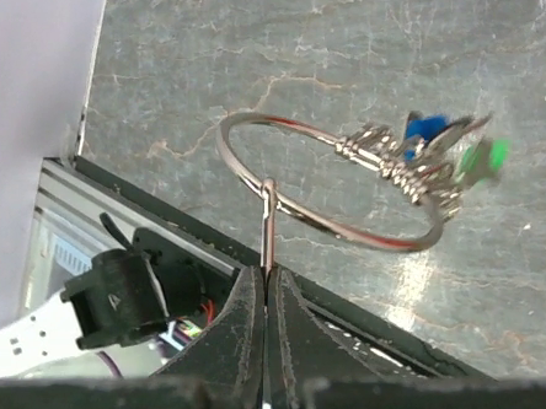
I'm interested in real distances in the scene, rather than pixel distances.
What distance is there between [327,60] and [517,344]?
29.2cm

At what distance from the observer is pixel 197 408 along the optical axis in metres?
0.038

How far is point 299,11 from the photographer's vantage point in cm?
50.5

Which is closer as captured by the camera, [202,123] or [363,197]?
[363,197]

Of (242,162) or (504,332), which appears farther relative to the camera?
(242,162)

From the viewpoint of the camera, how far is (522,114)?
15.80 inches

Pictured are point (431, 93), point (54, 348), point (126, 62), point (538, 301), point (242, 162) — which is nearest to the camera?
point (538, 301)

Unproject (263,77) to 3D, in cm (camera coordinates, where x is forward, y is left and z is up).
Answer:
(53.2, 0.9, 12.6)

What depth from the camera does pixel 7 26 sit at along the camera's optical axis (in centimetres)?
63.5

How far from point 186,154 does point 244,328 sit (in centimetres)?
51.1

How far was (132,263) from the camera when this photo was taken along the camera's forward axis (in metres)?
0.490

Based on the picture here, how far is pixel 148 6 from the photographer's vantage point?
61.9cm

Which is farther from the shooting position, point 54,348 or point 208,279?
point 208,279

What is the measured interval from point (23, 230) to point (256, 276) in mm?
715

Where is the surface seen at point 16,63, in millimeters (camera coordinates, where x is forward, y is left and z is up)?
(660, 318, 175)

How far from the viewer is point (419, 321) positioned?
45.3 centimetres

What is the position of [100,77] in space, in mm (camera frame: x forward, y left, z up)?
(673, 218, 160)

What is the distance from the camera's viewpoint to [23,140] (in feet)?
2.316

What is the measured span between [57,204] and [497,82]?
22.86 inches

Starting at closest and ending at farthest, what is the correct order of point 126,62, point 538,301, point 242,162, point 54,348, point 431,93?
point 538,301 → point 431,93 → point 54,348 → point 242,162 → point 126,62

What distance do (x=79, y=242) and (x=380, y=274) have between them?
0.429m

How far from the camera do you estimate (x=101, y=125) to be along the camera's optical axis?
0.678 metres

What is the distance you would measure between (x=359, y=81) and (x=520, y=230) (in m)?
0.185
